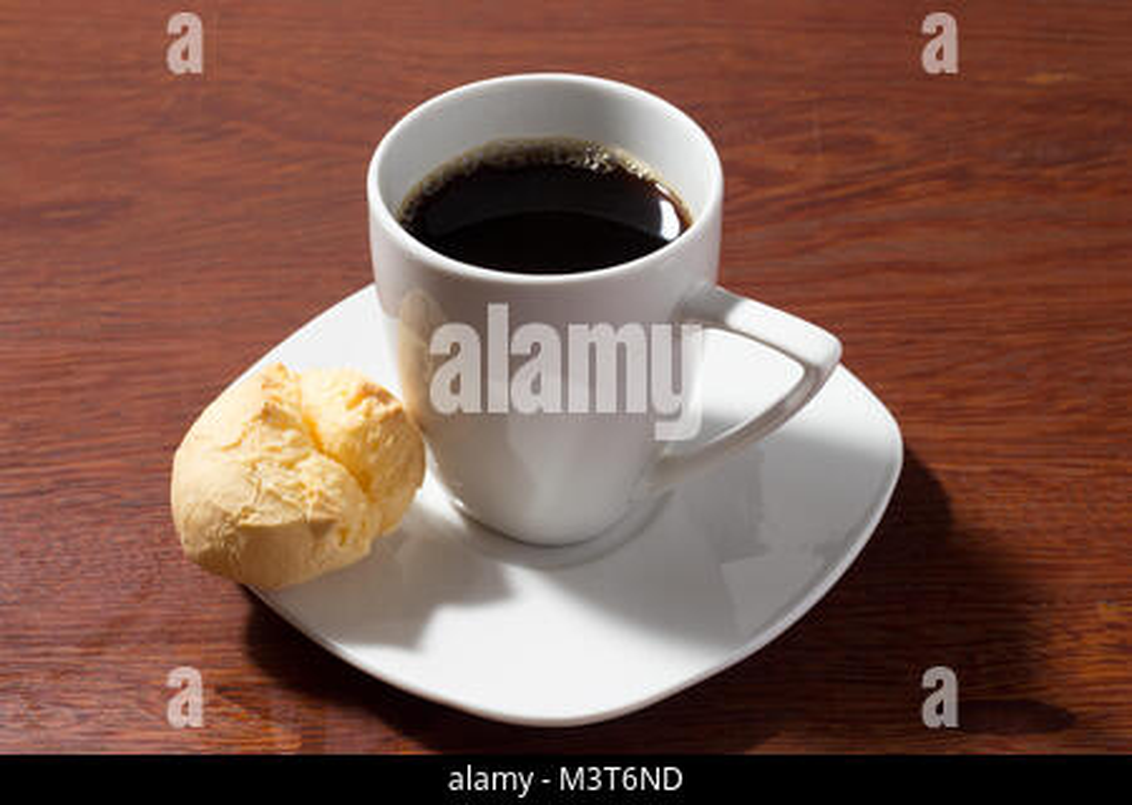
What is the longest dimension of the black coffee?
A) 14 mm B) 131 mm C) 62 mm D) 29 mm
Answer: C
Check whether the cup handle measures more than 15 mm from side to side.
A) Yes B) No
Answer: A
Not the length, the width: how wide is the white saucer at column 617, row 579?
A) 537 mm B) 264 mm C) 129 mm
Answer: C
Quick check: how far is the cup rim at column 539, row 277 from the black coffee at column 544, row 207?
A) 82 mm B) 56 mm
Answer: B
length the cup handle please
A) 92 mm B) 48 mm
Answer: B
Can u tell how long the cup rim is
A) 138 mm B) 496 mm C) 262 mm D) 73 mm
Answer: D
